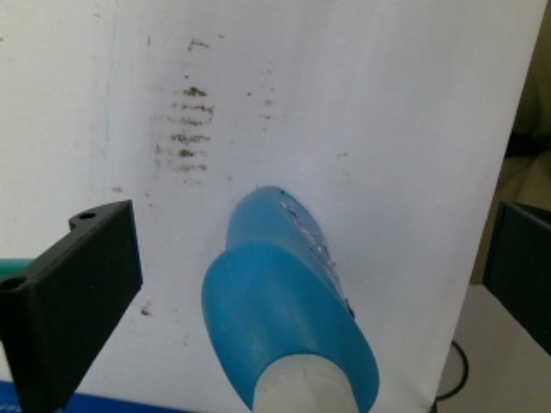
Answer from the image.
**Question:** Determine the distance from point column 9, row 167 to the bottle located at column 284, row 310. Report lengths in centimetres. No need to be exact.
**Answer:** 26 centimetres

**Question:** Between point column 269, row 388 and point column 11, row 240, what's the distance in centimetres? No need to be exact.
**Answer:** 28 centimetres

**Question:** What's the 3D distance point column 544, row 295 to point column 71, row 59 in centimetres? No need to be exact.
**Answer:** 30 centimetres

